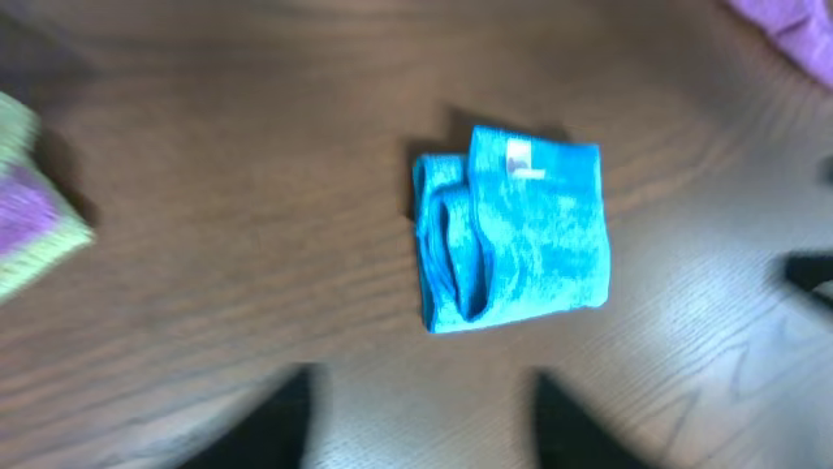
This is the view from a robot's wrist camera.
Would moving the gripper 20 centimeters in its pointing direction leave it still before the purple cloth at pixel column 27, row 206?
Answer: No.
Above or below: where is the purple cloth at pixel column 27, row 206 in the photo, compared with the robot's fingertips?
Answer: In the photo, the purple cloth at pixel column 27, row 206 is above the robot's fingertips.
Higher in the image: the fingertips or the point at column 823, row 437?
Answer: The fingertips are higher in the image.
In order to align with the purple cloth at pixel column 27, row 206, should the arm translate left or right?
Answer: The answer is left.
